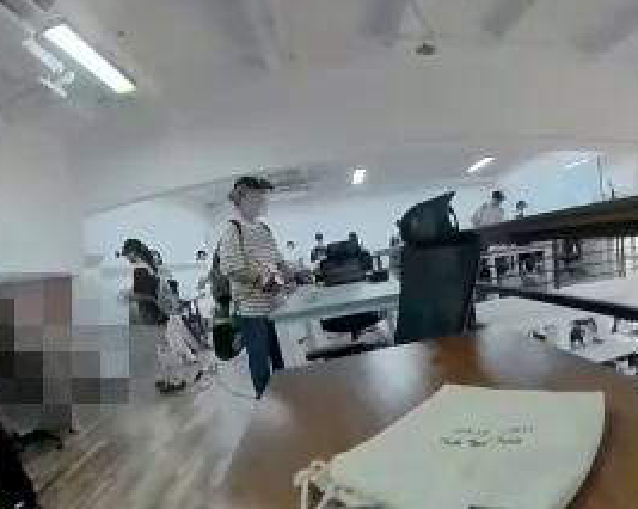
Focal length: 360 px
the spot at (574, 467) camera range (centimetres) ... 24.2
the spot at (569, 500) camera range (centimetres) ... 21.0
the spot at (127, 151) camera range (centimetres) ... 462.4
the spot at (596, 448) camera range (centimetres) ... 25.9
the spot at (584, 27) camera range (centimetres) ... 358.1
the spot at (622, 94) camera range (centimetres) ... 405.1
